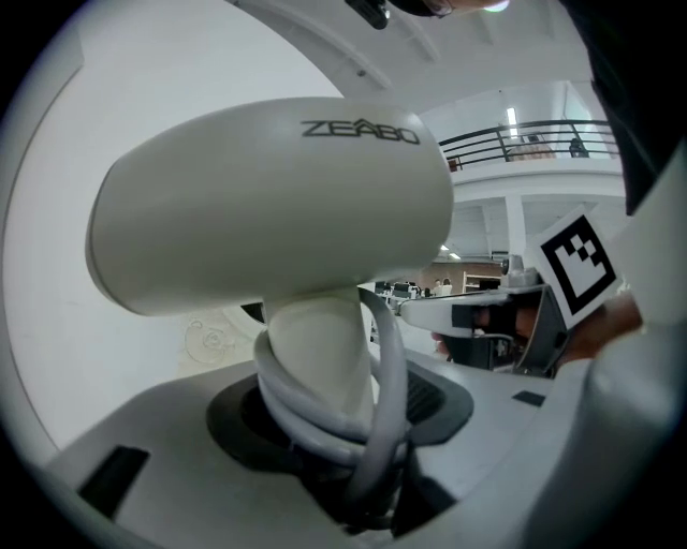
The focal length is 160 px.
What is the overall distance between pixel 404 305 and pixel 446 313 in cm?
4.2

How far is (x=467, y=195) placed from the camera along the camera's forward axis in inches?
65.92

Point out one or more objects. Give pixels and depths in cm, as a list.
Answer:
- handle (317,369): 7.1 cm

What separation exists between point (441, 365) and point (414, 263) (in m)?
0.058

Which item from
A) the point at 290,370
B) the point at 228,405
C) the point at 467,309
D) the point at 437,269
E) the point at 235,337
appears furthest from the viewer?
the point at 437,269

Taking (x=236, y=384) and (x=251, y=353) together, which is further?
(x=251, y=353)

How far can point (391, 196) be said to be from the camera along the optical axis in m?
0.060

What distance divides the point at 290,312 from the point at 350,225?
50mm

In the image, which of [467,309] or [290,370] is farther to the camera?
[467,309]

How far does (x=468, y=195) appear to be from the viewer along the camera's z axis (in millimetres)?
1664

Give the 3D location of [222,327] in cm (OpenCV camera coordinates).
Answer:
(-33.8, 15.4, 38.4)

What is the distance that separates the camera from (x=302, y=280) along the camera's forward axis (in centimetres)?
6.9

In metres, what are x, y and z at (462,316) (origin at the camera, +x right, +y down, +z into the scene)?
(0.102, 0.037, 0.117)

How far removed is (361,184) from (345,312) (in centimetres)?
6.0

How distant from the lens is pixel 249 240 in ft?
0.174

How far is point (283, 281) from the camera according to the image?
67 mm

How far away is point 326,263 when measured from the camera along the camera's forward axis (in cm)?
6.7

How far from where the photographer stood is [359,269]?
0.244 feet
